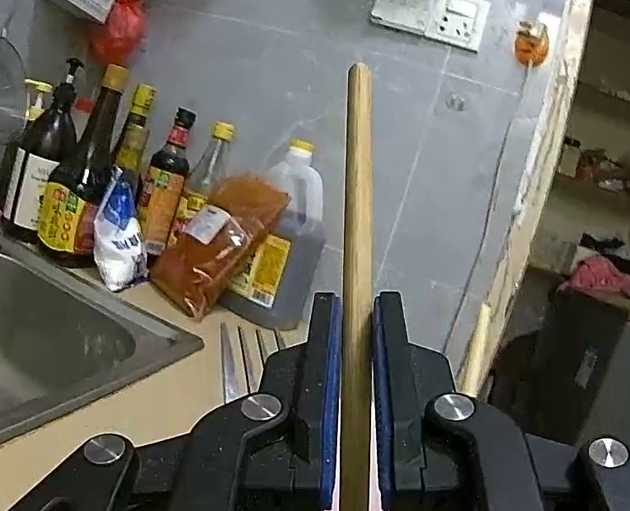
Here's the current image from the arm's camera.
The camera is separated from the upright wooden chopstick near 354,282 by 0.129 meters.
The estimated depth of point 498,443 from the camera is 0.070 meters.
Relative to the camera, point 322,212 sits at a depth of 0.676 meters.
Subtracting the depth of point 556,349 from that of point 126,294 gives -0.712 meters.
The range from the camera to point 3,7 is 0.557 meters.
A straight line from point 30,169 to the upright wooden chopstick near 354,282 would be 0.629 meters long.
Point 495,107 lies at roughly 0.680 meters from the camera.
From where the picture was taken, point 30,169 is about 0.603 meters away.
